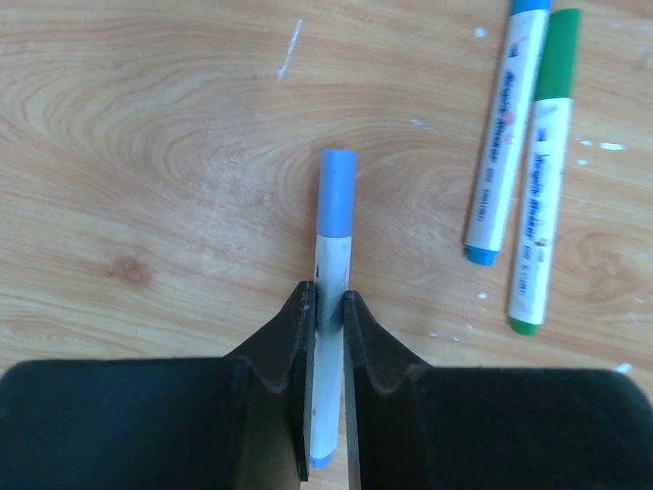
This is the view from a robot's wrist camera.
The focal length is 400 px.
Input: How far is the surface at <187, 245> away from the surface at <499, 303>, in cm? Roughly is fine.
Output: 13
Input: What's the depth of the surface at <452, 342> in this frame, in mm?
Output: 170
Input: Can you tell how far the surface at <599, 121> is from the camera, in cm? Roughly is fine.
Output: 16
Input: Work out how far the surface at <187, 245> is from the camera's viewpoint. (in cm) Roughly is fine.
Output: 16
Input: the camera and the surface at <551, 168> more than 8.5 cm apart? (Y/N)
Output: Y
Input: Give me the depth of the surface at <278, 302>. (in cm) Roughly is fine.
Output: 16
